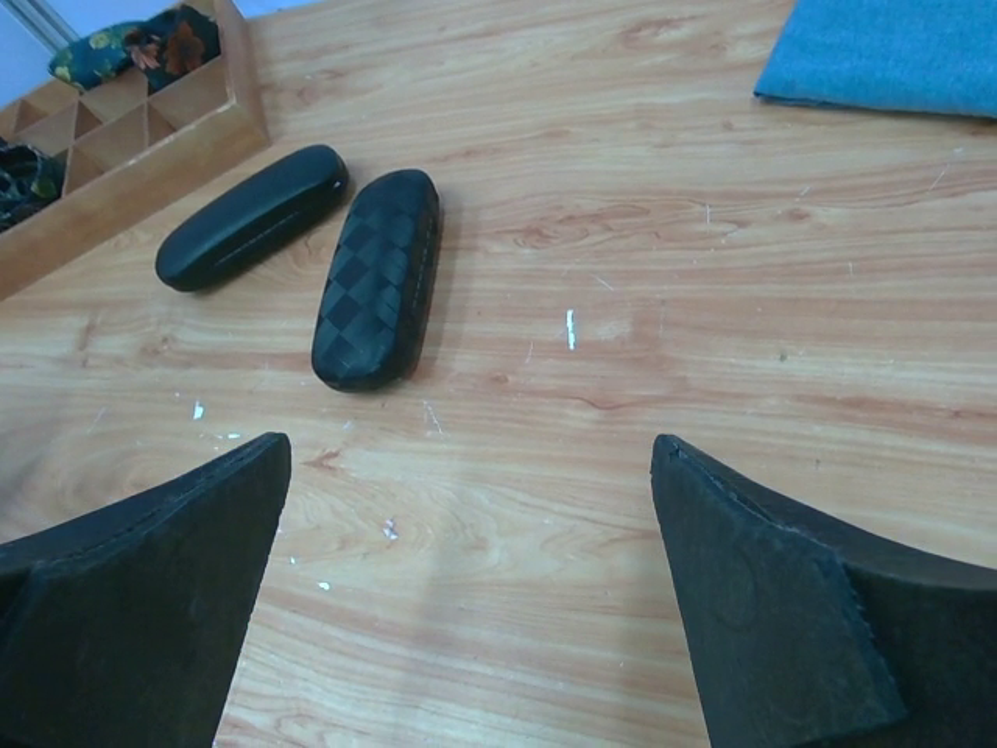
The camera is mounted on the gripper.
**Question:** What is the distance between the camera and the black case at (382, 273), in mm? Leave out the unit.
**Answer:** 350

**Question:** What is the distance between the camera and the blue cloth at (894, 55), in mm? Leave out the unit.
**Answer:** 330

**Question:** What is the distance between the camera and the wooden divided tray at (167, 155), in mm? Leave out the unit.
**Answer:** 509

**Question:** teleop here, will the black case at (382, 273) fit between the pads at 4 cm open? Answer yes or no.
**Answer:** no

